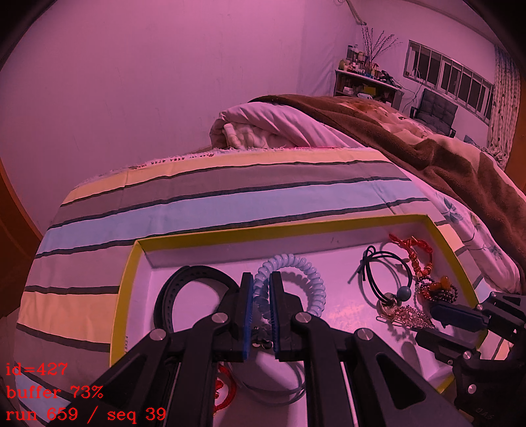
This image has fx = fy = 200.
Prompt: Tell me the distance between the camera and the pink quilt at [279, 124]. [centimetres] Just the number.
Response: 45.7

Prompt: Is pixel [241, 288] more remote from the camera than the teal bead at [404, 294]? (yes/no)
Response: No.

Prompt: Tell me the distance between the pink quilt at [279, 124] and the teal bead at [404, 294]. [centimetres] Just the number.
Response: 45.5

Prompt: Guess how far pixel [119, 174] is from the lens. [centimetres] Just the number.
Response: 24.6

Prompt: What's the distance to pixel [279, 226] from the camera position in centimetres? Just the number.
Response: 14.3

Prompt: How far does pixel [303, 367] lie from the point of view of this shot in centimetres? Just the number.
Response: 10.1

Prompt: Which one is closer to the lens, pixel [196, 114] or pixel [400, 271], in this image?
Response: pixel [400, 271]

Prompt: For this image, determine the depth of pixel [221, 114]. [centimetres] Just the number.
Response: 53.8

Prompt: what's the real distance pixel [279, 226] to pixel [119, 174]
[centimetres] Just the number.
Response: 26.1

